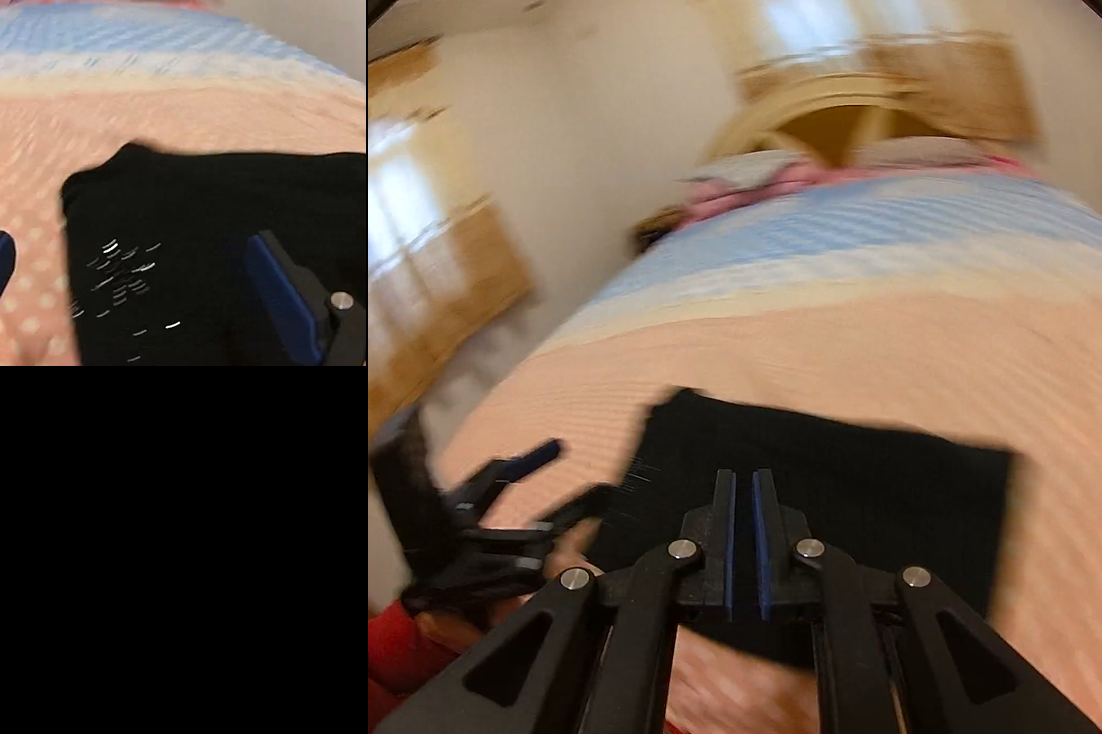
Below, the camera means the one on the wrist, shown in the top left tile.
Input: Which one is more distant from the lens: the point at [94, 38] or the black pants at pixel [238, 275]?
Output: The point at [94, 38], I'd say.
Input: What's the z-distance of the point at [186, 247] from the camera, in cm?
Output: 20.7 cm from the camera.
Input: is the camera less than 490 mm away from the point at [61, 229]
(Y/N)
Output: Y
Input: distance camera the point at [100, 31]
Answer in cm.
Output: I'd estimate 70.0 cm.
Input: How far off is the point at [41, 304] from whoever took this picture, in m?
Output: The point at [41, 304] sits about 0.174 m away.
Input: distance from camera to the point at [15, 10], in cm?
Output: 85.7 cm, roughly.
